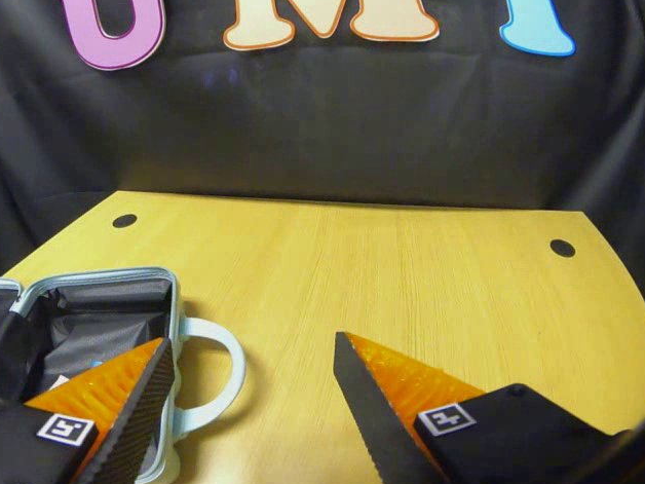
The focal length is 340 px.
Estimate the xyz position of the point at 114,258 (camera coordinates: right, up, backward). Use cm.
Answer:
(-37.0, -4.3, -51.1)

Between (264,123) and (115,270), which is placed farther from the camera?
(264,123)

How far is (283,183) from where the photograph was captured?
646mm

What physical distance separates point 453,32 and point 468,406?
0.61m

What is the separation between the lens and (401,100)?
0.52 metres

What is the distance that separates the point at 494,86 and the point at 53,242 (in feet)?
3.15

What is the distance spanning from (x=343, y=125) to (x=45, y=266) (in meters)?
0.65

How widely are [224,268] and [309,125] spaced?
0.32 m

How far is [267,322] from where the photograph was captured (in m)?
0.42

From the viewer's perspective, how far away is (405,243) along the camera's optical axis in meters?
0.56

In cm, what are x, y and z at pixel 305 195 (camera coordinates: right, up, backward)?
(-3.3, 10.5, -66.0)

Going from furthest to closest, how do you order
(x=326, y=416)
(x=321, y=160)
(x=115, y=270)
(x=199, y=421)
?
(x=321, y=160), (x=115, y=270), (x=326, y=416), (x=199, y=421)

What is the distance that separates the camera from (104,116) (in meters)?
0.56

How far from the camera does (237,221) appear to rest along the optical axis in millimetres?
617

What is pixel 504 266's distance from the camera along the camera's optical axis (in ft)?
1.59

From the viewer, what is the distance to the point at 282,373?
0.35 m

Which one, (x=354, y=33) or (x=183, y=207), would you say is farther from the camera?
(x=183, y=207)

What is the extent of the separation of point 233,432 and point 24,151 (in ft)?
3.06

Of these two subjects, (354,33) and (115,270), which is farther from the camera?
(354,33)

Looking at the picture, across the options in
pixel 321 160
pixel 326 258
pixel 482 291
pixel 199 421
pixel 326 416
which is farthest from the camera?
pixel 321 160

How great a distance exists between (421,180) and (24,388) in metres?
0.74

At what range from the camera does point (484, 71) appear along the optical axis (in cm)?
47.0

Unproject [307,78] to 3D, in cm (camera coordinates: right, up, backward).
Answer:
(-1.3, 31.7, -50.8)
